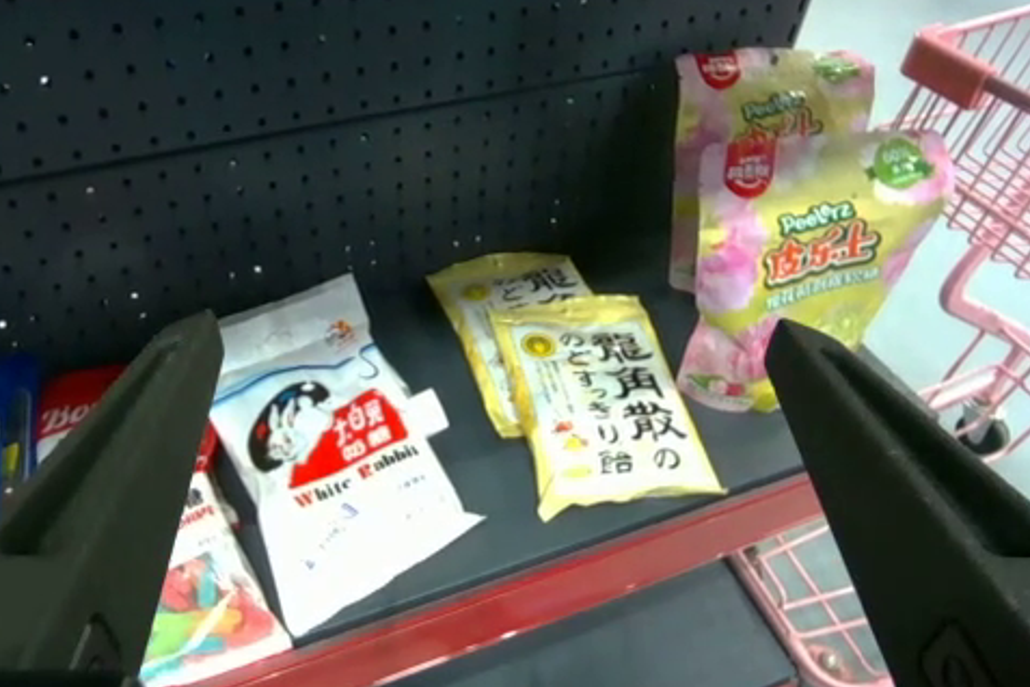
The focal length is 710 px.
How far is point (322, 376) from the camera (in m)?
0.503
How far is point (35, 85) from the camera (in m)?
0.430
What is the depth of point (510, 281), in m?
0.620
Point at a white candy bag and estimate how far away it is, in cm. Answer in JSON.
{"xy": [340, 467], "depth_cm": 46.7}
